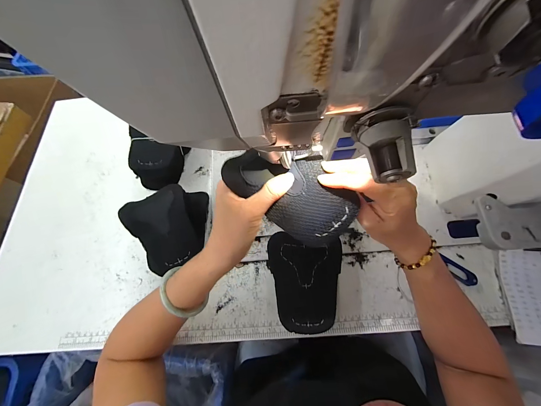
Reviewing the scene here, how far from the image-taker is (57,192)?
0.481 metres

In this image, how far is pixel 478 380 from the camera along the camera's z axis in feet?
0.926

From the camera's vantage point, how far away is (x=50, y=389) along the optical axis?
524 millimetres

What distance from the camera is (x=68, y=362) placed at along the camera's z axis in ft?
1.805

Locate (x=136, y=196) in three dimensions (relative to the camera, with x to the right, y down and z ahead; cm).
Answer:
(-25.7, -1.2, 47.2)

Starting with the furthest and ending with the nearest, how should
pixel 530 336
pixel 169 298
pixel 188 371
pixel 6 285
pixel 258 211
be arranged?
pixel 188 371
pixel 6 285
pixel 530 336
pixel 169 298
pixel 258 211

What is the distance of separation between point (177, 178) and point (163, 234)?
0.445 ft

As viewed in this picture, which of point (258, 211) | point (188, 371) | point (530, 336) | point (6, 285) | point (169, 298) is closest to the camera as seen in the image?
point (258, 211)

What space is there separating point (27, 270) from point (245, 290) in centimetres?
38.0

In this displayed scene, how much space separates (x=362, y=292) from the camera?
0.375 m

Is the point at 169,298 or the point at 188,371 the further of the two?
the point at 188,371

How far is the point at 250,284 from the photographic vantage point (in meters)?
0.396

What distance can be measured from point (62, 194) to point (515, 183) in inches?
28.19

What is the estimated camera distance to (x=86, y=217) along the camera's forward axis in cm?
45.6

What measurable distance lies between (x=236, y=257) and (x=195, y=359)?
1.287ft

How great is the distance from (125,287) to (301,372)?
0.318 m

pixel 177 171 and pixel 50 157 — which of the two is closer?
pixel 177 171

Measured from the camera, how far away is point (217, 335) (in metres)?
0.371

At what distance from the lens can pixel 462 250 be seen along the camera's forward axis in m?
0.382

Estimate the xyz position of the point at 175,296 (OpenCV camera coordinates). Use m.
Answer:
(-0.106, 0.104, 0.272)

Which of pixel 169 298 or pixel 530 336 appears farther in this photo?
pixel 530 336

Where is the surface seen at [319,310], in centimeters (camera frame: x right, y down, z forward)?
(6.7, 14.5, 33.3)
